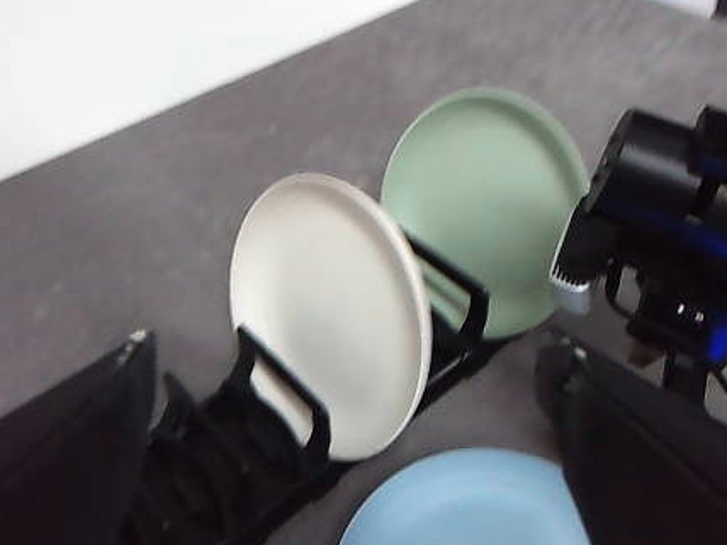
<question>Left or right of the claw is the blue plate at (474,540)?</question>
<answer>From what I can see, right.</answer>
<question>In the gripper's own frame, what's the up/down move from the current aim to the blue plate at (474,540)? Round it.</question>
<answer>Estimate: 0.32 m down.</answer>
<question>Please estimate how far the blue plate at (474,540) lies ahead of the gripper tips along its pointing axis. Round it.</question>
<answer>Around 0.29 m forward.</answer>
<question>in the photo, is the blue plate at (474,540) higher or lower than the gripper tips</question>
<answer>In the photo, the blue plate at (474,540) appears lower than the gripper tips.</answer>
